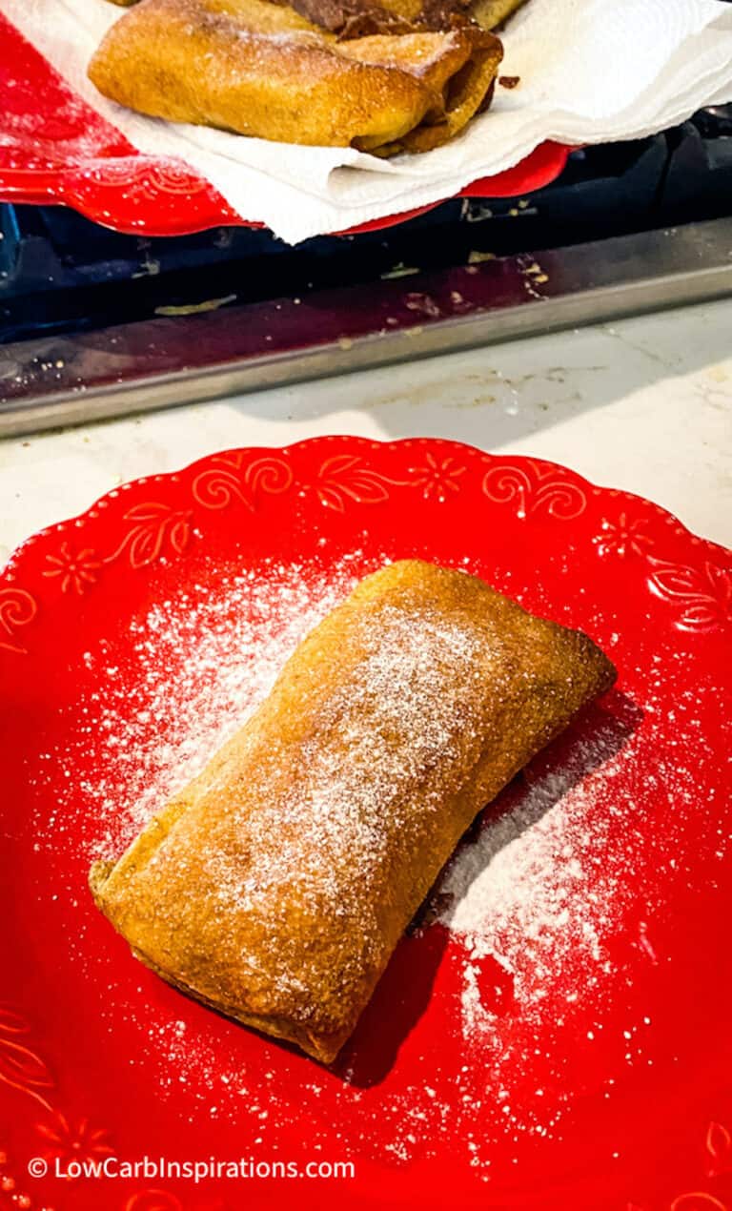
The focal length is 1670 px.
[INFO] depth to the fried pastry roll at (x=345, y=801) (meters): 0.356
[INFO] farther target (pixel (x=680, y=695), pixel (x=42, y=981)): pixel (x=680, y=695)
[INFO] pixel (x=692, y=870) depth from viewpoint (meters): 0.381
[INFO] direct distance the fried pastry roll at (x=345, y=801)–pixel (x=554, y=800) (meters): 0.061
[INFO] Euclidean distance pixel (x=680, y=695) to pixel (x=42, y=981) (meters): 0.167
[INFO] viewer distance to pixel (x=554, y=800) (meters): 0.392
